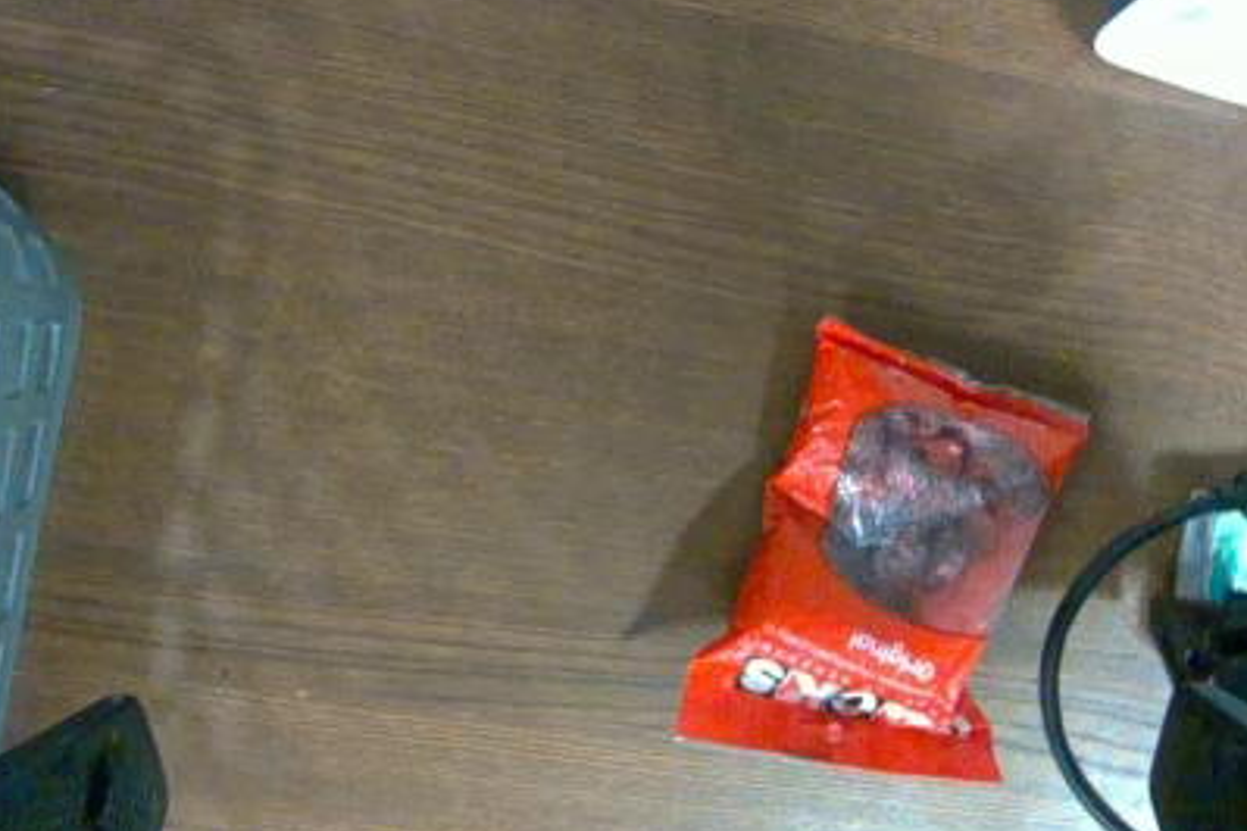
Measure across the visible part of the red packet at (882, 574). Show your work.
True size ~ 15.1 cm
Edges: (834, 764), (937, 364)
Size in the image = sqrt((937 - 834)**2 + (764 - 364)**2) = 413 px
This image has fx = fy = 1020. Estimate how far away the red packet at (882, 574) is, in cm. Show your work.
Distance from the camera = focal length * true size / size in the image = 1020 * 15.1 / 413 = 37.3 cm
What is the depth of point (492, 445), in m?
0.385
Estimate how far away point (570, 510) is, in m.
0.389
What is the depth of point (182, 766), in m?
0.378
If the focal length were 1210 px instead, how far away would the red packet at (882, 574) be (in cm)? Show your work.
Distance from the camera = focal length * true size / size in the image = 1210 * 15.1 / 413 = 44.2 cm
